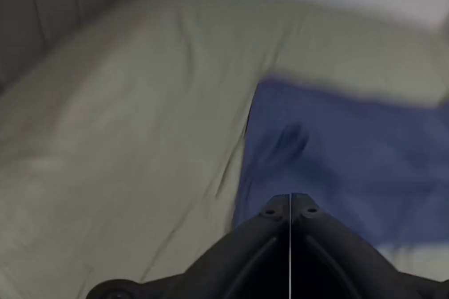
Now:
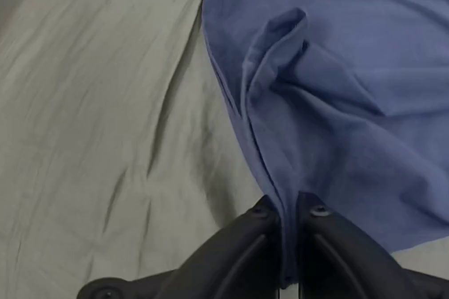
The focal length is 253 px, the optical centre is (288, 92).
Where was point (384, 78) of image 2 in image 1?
[345, 173]
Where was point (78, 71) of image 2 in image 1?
[166, 135]
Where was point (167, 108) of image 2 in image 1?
[227, 170]
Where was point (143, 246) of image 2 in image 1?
[205, 238]
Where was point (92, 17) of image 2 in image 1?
[173, 100]
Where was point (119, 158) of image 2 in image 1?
[196, 191]
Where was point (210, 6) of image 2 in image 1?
[254, 117]
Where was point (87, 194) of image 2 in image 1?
[171, 207]
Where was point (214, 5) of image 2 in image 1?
[257, 117]
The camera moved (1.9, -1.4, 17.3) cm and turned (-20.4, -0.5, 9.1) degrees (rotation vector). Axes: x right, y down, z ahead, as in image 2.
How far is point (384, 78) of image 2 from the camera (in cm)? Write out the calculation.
Same point in image 1: (345, 173)
Lens distortion: too large to triangulate
Depth by eye ≈ 18.7 cm
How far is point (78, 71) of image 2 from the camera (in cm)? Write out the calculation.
Same point in image 1: (166, 135)
Lens distortion: too large to triangulate
Depth by eye ≈ 18.2 cm
